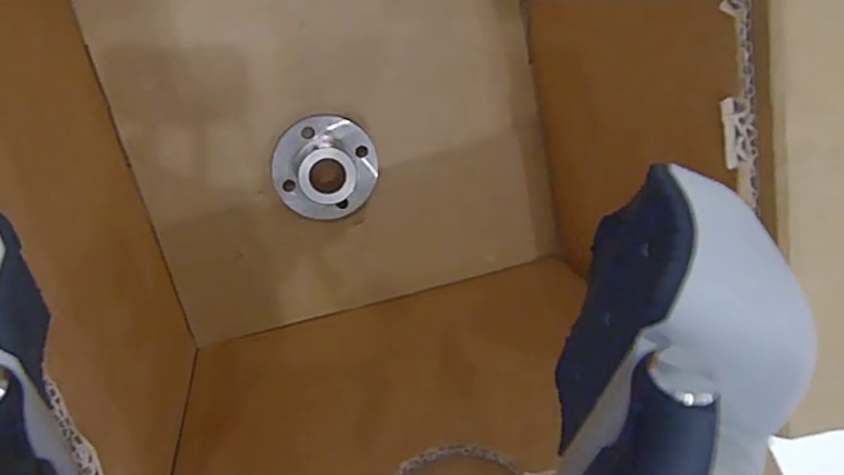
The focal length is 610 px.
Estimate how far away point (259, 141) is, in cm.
31.9
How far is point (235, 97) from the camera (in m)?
0.312
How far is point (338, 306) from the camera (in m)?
0.351
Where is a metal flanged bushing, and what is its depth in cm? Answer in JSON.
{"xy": [325, 165], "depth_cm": 32.0}
